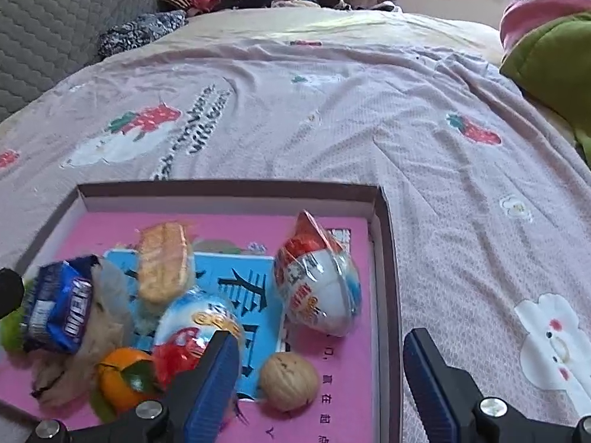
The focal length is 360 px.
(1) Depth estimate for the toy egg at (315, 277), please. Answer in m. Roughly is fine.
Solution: 0.20
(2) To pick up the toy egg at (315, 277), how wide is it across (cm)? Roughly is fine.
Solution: 6
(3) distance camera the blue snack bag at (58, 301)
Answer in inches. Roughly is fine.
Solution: 7
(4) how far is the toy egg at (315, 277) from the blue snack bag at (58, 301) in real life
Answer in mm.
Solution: 151
